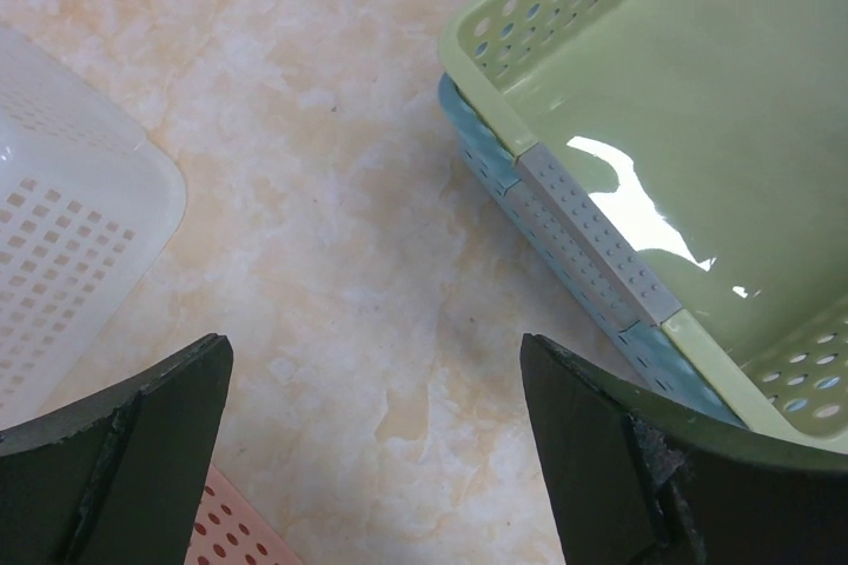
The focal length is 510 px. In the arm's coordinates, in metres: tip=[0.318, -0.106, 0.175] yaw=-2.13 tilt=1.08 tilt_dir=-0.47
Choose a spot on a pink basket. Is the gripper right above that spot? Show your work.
Pink basket: pixel (234, 538)
Where the gripper would land: (419, 367)
Error right in the picture ≈ -0.098 m
Error up in the picture ≈ -0.091 m
Picture right, in the arm's axes = (cos(yaw), sin(yaw)) = (cos(-2.13), sin(-2.13)) = (-0.531, -0.848)
Picture up, in the arm's axes = (-sin(yaw), cos(yaw)) = (0.848, -0.531)
Move = error right × picture right + error up × picture up = -0.098 × (-0.531, -0.848) + (-0.091) × (0.848, -0.531) = (-0.025, 0.131) m
New position = tip + move = (0.318, -0.106) + (-0.025, 0.131) = (0.293, 0.025) m
Length of the move = √((-0.025)² + 0.131²) = 0.133 m
Lined up (within 0.02 m)? 0.133 ≥ 0.02, so no
